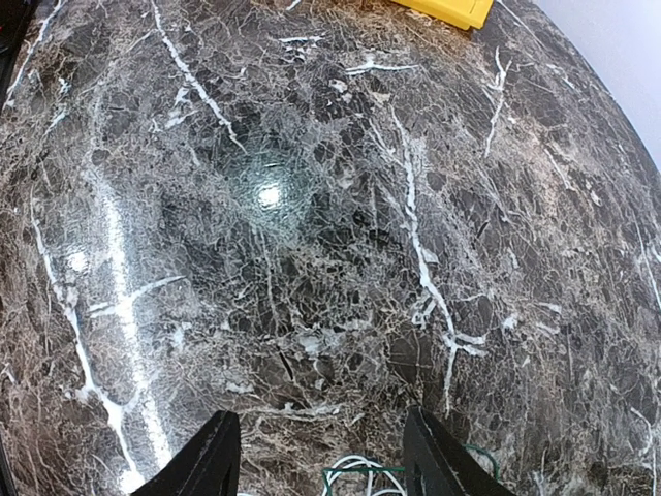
finger-to-yellow bin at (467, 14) gap: 14.5 inches
